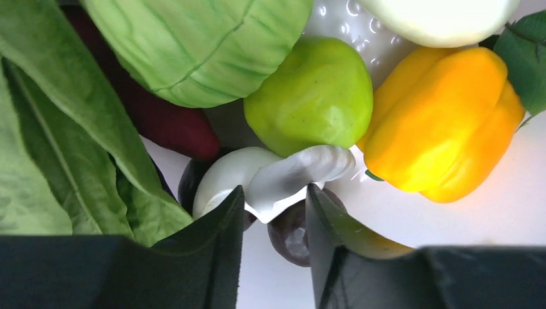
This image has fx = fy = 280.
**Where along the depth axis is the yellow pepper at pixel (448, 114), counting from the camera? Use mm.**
131 mm

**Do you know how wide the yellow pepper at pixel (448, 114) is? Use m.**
0.071 m

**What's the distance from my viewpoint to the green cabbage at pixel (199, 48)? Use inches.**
3.6 in

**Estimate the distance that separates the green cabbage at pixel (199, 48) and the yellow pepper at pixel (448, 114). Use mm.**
115 mm

